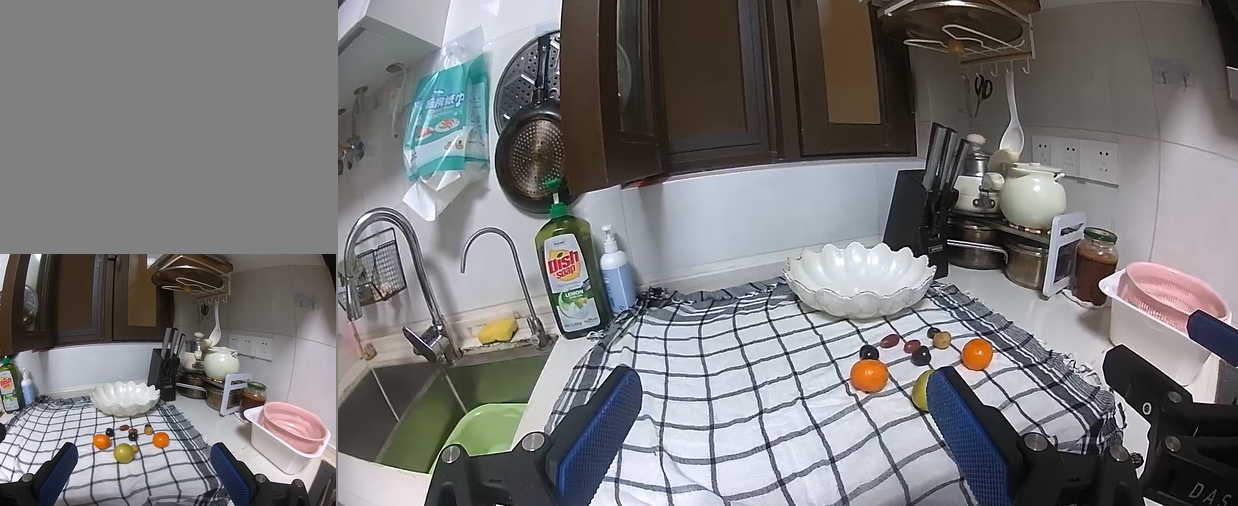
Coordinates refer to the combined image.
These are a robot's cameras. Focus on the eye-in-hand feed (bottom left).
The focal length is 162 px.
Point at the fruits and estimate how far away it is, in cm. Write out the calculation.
Pixel: (123, 452)
Endpoints: (113, 451), (135, 455)
Size in pixels = sqrt((135 - 113)**2 + (455 - 451)**2) = 22 px
True size ~ 5.0 cm
Distance = focal length * true size / size in pixels = 162 * 5.0 / 22 = 36.8 cm
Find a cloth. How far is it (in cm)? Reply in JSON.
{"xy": [79, 424], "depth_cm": 52.3}
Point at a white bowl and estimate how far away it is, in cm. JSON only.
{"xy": [124, 395], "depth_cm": 74.8}
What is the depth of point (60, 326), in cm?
75.3
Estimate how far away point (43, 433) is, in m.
0.451
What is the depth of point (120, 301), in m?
0.740
